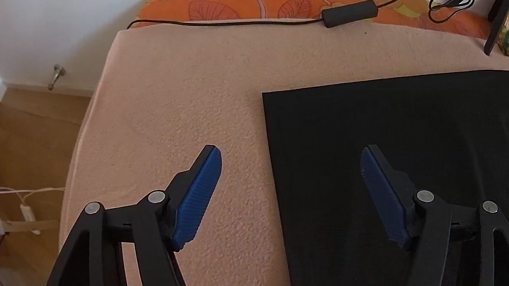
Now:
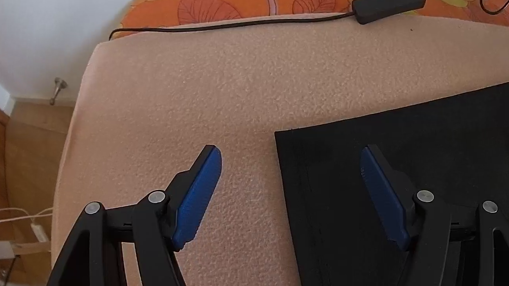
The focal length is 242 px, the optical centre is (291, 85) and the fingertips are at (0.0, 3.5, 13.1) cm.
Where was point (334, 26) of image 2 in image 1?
[307, 28]
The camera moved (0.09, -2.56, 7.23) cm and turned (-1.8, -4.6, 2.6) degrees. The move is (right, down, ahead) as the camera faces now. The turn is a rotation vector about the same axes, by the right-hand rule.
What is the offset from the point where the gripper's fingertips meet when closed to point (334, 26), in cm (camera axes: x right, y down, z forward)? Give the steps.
Same point in image 1: (307, 28)
Lens distortion: too large to triangulate
Depth ≈ 19.5 cm
Right of the camera ≈ 3.5 cm
Down from the camera ≈ -4.9 cm
Offset = (right, down, depth) − fingertips = (3.5, -4.9, 19.5) − (0.0, 3.5, 13.1) = (3.5, -8.4, 6.4) cm
Between the fingers? no
